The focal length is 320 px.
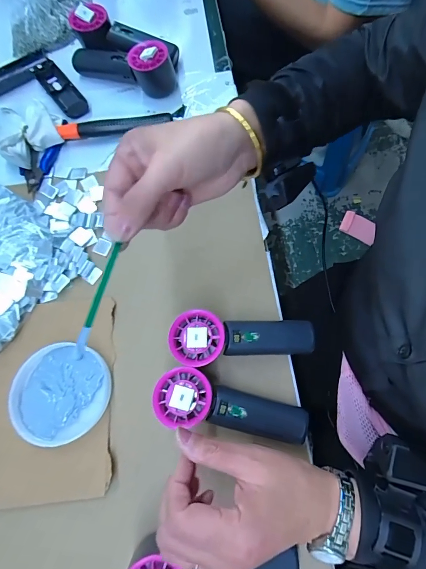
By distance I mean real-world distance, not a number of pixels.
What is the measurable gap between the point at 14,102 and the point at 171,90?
0.232 m

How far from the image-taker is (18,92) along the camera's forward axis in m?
0.501

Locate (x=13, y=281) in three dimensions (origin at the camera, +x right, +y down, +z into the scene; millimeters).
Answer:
(-229, -7, 409)

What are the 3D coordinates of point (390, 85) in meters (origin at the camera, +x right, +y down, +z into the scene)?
(0.166, -0.187, 0.270)

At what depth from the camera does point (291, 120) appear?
26.7 cm

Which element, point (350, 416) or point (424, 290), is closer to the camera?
point (424, 290)

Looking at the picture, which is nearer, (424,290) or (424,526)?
(424,290)

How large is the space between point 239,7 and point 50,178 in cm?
50.1

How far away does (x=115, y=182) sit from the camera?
25.9 centimetres

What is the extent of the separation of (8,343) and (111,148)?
28.1 centimetres

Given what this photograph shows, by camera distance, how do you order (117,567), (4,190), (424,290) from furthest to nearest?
(4,190)
(117,567)
(424,290)

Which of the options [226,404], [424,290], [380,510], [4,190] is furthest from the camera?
[4,190]

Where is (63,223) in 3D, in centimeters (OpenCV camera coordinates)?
(-19.4, -8.4, 44.7)

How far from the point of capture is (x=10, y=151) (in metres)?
0.433

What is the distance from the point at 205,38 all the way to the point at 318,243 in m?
0.802

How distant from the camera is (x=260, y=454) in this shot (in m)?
0.269

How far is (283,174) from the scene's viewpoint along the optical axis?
0.954 ft

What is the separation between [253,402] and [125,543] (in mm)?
222

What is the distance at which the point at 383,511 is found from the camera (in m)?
0.259

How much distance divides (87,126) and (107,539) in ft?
1.684

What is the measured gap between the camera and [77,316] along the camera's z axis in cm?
42.6

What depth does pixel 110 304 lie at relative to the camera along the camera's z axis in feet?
1.353

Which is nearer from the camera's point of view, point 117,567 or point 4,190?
point 117,567
